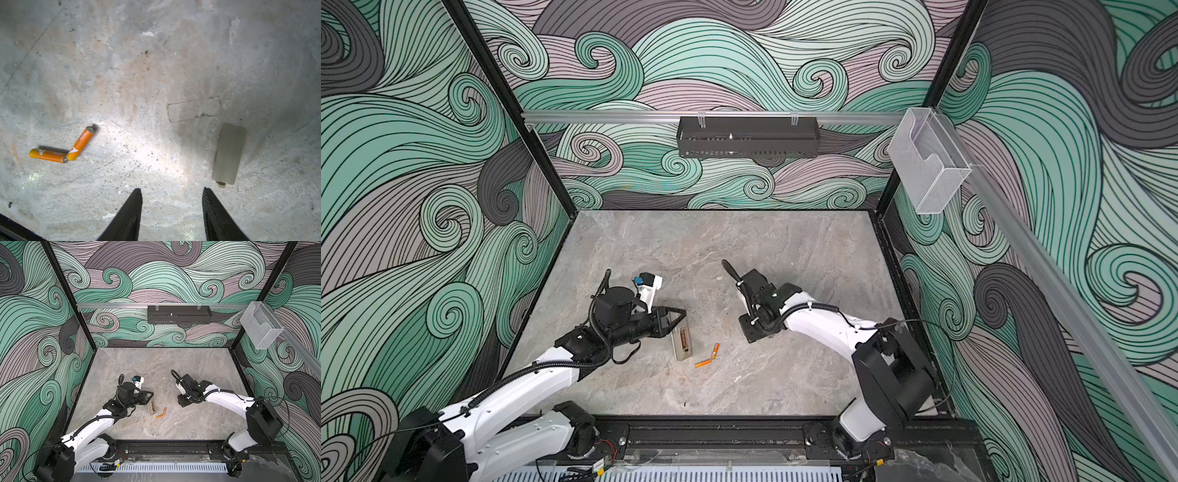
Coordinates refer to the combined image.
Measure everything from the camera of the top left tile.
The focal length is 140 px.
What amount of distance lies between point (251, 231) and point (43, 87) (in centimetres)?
28.2

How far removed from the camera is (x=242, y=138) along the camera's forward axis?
0.13 meters

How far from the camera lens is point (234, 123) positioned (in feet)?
0.43

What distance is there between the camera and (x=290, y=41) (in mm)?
111

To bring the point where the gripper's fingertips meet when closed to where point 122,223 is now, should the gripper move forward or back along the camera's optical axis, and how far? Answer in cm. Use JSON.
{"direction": "back", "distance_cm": 3.0}

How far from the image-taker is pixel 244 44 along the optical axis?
0.12 metres

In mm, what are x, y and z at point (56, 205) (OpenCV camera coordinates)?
(-134, 104, 190)

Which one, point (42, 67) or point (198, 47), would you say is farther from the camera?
point (42, 67)

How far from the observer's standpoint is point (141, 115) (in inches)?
5.83

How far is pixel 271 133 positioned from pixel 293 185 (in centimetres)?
5.9

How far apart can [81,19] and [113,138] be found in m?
0.12

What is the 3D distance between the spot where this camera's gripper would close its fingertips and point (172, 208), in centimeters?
8.3

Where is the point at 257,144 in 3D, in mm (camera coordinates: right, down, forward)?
(99, 23, 132)

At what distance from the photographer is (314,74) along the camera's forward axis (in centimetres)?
11.2

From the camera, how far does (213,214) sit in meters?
0.07

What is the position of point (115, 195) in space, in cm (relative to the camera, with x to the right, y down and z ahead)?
(-5.5, 8.6, 17.2)

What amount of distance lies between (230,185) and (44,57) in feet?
0.79

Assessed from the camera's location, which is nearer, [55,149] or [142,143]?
[142,143]

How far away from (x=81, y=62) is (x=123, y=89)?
2.04 inches

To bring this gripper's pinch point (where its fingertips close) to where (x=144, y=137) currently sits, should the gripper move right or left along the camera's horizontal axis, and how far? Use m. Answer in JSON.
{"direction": "left", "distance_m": 0.023}

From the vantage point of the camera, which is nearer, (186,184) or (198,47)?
(198,47)

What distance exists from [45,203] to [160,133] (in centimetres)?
18.0

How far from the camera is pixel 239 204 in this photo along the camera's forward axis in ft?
0.48

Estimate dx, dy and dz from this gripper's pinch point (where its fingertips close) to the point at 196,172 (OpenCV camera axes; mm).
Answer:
(33, 5, 54)

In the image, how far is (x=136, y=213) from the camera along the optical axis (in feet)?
0.27
